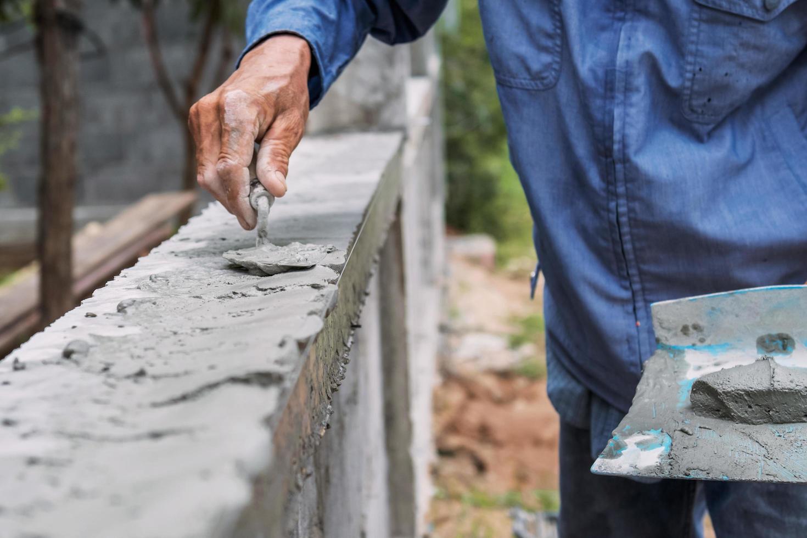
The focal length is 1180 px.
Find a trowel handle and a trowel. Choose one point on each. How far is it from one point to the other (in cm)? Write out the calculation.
Trowel handle: pixel (262, 209), depth ≈ 102.3 cm
Trowel: pixel (276, 252), depth ≈ 100.1 cm
Offset across the image ≈ 4.0 cm
Depth offset = 102.3 − 100.1 = 2.2 cm
Total distance = √(offset across the image² + depth offset²) = √(4.0² + 2.2²) = 4.6 cm
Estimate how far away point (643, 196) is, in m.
1.095
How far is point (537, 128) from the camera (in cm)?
115.5
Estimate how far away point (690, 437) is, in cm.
95.4
